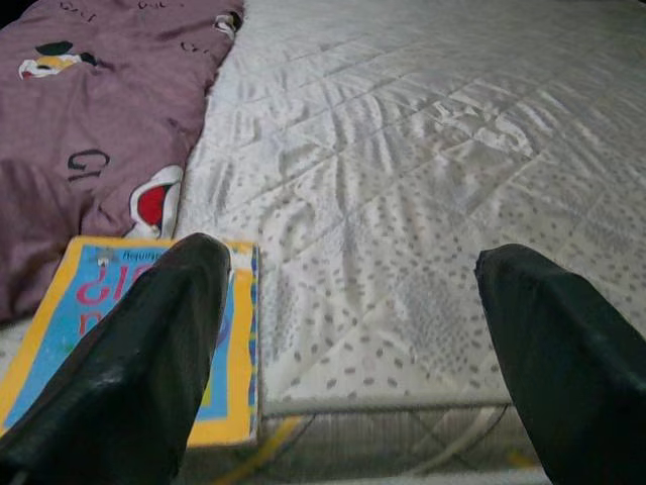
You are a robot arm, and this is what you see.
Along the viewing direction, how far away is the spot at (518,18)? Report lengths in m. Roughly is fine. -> 1.15 m
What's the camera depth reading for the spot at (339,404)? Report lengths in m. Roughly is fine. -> 0.30 m
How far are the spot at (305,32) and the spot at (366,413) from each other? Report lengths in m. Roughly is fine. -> 0.85 m
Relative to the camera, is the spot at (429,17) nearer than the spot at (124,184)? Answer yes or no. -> no
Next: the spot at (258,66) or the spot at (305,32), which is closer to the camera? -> the spot at (258,66)
